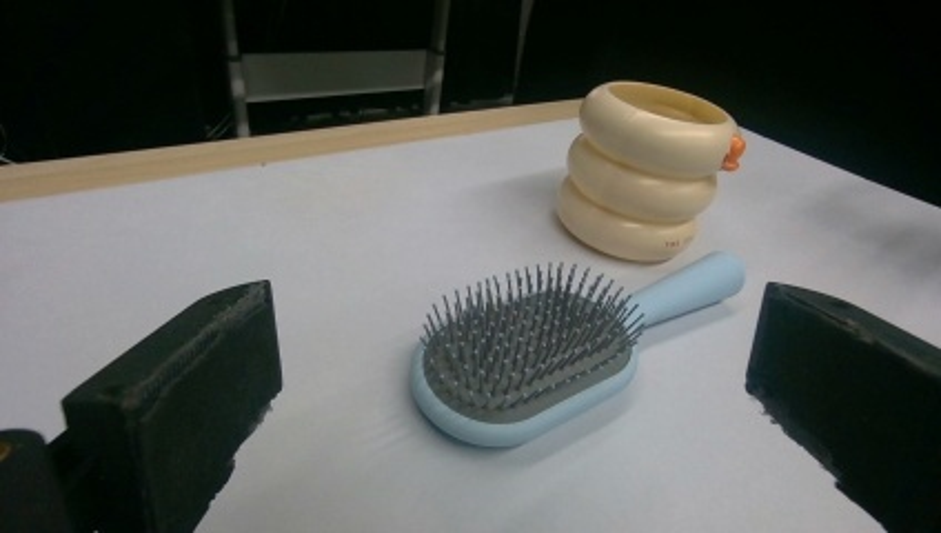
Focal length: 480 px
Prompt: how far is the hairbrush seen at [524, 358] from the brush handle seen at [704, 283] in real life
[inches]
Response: 5.8 inches

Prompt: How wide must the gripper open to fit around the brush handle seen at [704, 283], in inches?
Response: 1.0 inches

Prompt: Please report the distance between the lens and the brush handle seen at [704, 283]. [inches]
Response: 11.5 inches

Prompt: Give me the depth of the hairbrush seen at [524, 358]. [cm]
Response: 20.8 centimeters

